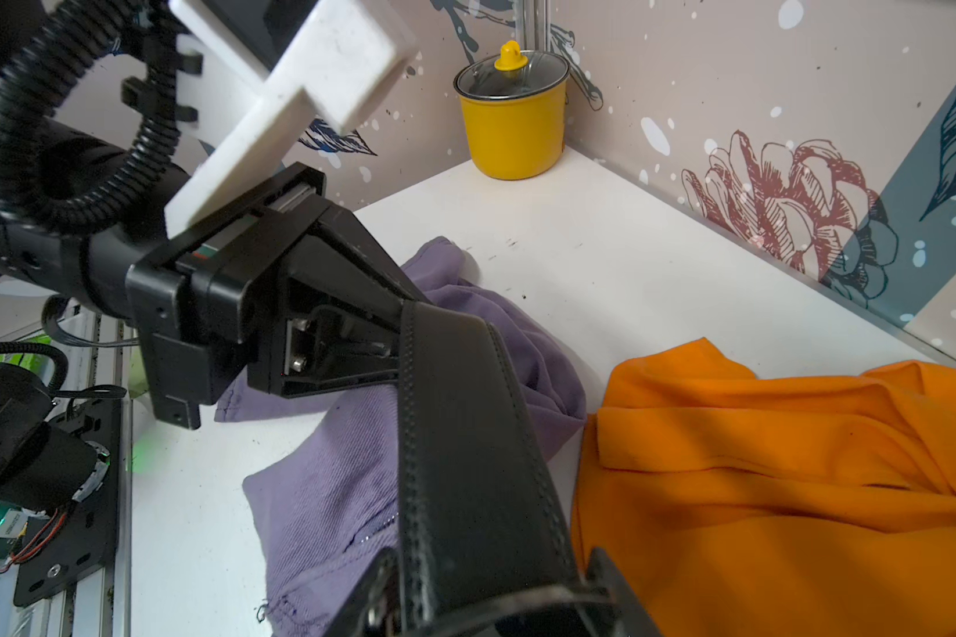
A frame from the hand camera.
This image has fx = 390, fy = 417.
What's the z-distance of the orange garment at (x=822, y=521) from the camera? 255 millimeters
Please report the distance between the fingertips and the soft purple garment at (x=322, y=499). 118 millimeters
Sideways distance, fingertips to the orange garment at (x=822, y=521)? 214 millimeters right
